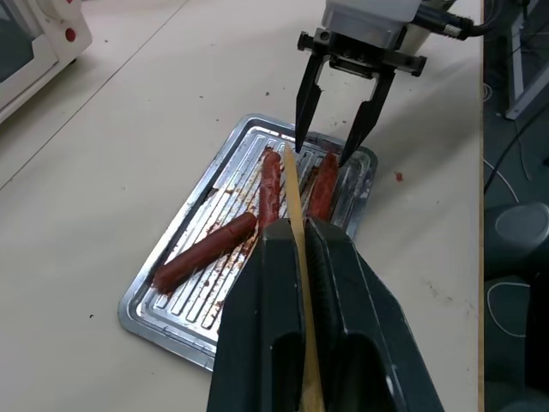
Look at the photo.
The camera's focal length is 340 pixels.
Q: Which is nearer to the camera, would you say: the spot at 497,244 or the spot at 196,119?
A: spot at 196,119
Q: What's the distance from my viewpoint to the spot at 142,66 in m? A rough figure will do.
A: 0.40
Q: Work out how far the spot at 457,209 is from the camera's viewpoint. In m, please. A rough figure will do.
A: 0.29
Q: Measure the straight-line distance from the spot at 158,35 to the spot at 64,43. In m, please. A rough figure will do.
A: 0.13
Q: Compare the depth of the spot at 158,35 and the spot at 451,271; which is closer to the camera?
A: spot at 451,271
